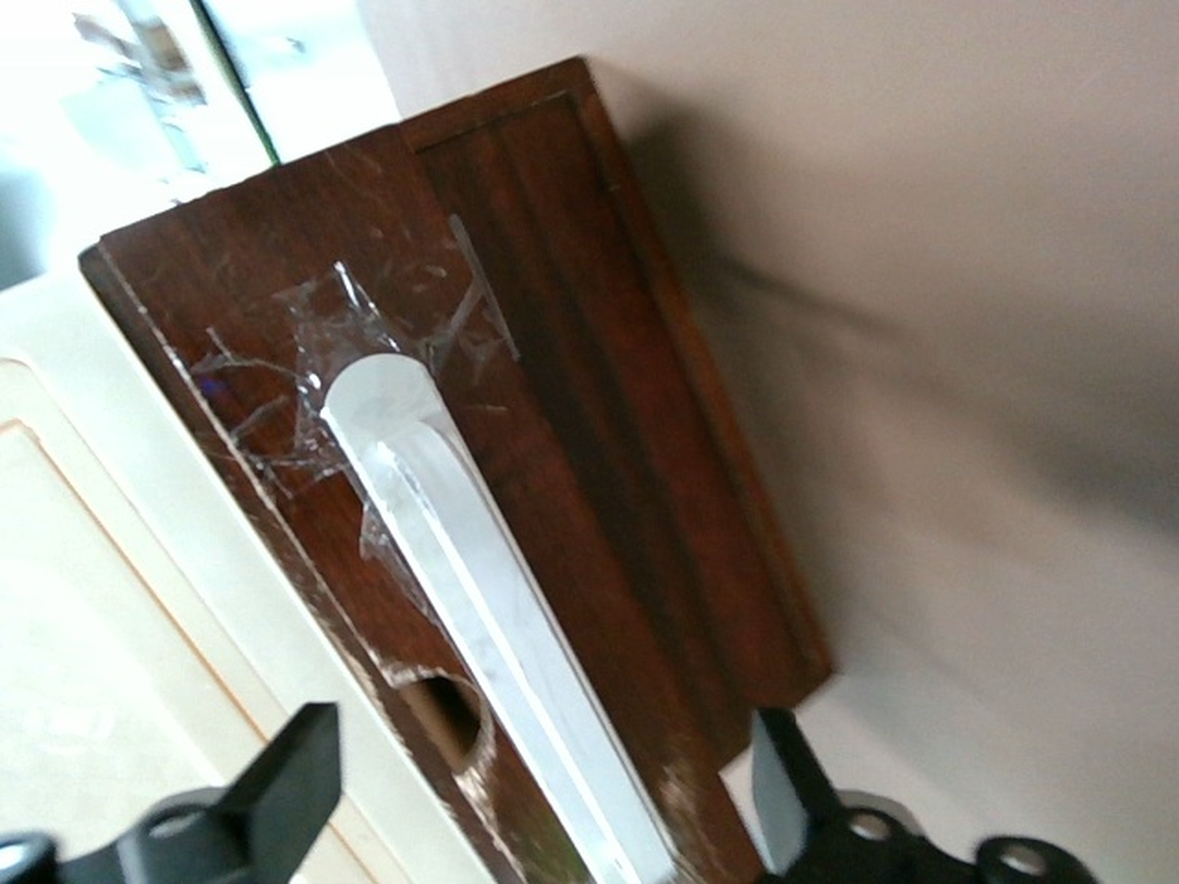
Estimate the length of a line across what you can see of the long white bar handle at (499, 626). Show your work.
Actual size ≈ 3.6 cm
Opposite edges: (456, 648), (545, 603)
Apparent size = √((545 - 456)² + (648 - 603)²) = 100 px
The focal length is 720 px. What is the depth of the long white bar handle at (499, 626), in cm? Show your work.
Depth = focal length · actual size / apparent size = 720 · 3.6 / 100 = 25.9 cm
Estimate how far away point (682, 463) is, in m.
0.38
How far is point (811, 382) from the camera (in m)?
0.31
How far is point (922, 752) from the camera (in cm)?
39.9
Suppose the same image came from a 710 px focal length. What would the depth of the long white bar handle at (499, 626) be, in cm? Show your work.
Depth = focal length · actual size / apparent size = 710 · 3.6 / 100 = 25.6 cm
